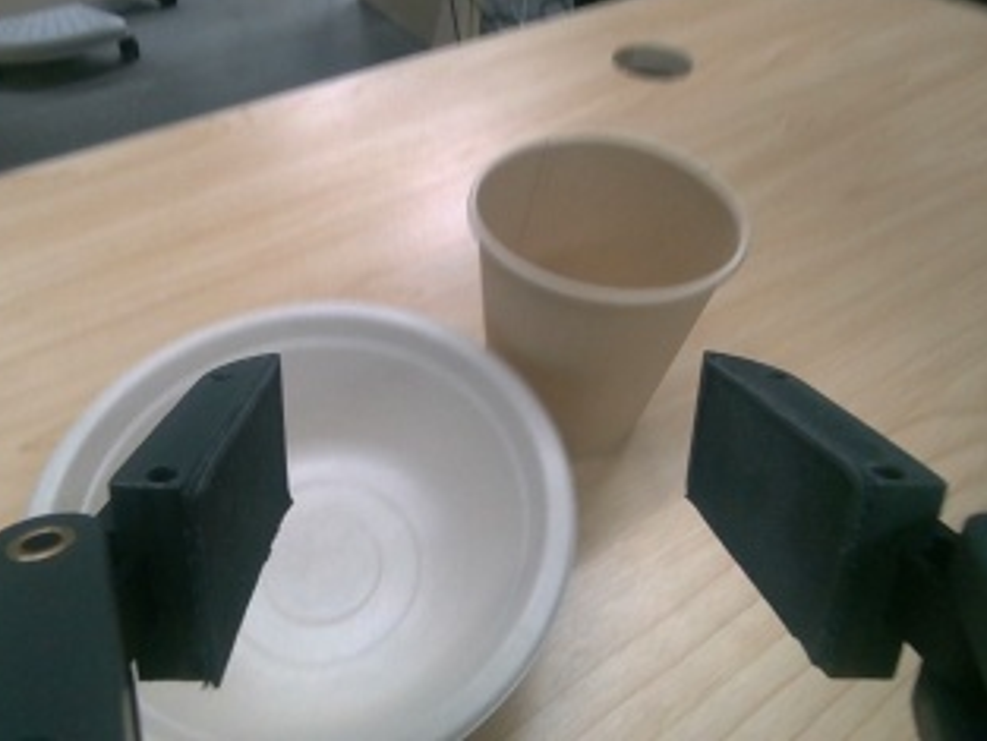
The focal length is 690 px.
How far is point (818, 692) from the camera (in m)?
0.180
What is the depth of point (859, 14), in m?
0.475
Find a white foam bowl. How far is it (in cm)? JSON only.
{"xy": [398, 619], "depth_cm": 19.0}
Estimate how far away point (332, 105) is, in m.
0.390
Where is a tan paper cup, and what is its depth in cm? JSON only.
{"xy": [613, 234], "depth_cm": 22.5}
